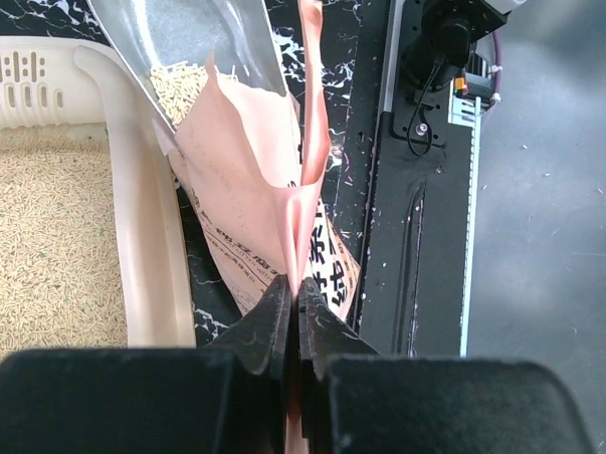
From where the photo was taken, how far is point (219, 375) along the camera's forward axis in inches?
1.36

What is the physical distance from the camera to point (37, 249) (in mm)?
357

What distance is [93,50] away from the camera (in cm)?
33.0

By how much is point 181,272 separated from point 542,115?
0.50m

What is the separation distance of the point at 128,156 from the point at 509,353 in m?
0.45

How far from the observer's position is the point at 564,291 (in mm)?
476

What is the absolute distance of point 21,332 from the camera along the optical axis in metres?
0.34

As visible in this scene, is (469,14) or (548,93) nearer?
(469,14)

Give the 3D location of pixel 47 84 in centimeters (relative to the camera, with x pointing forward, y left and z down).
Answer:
(32.2, 21.2, -11.8)

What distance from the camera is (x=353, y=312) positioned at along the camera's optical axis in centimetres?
43.3

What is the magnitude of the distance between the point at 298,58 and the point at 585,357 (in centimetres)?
49.7

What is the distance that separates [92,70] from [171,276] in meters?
0.18

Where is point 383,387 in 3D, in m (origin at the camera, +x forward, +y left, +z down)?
(0.032, -0.007, 0.013)

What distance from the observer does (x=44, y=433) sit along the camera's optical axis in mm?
30

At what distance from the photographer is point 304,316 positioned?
101 mm

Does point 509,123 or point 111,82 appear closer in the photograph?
point 111,82

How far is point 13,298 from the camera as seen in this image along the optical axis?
0.34m

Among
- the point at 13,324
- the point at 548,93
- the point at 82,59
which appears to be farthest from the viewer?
the point at 548,93

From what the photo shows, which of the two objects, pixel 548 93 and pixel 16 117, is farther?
pixel 548 93

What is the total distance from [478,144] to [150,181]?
39.6 cm

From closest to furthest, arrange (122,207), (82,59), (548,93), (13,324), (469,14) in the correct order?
(122,207) < (82,59) < (13,324) < (469,14) < (548,93)

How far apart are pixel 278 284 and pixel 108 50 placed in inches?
12.52

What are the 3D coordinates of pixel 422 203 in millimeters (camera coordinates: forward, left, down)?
(464, -141, -28)
